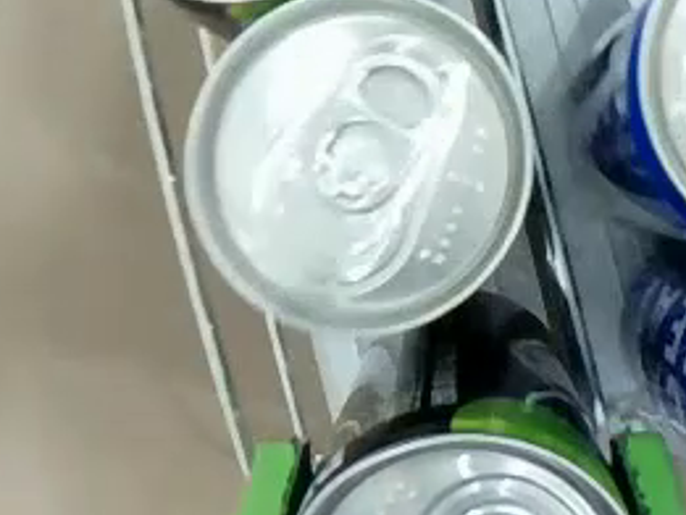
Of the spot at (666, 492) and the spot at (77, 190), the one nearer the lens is the spot at (666, 492).
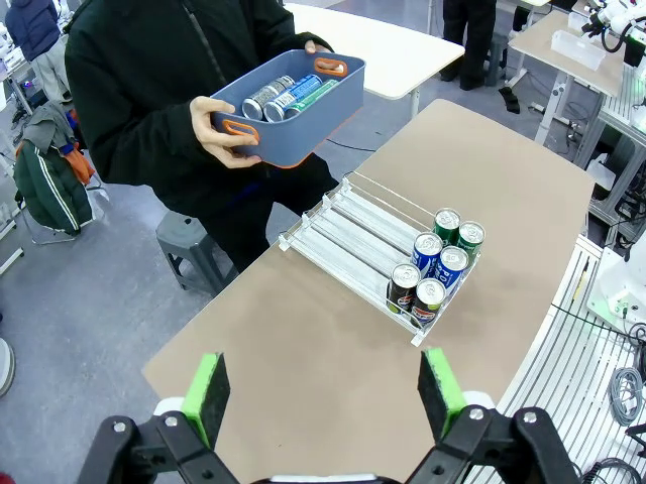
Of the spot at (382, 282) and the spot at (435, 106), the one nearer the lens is the spot at (382, 282).
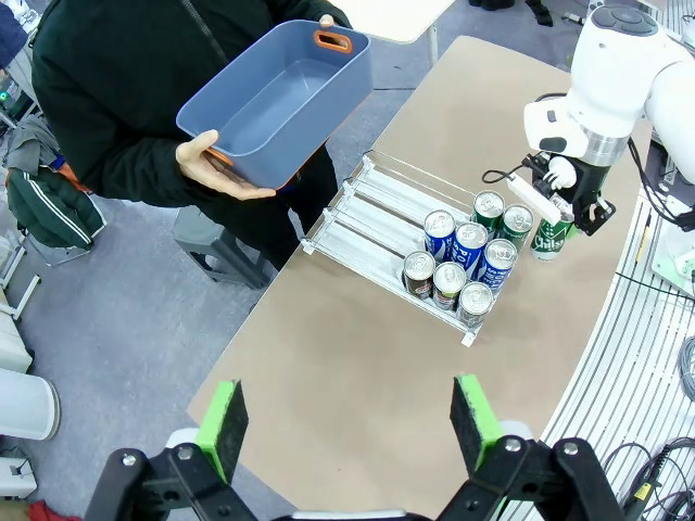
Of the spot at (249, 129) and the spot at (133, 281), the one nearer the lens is the spot at (249, 129).
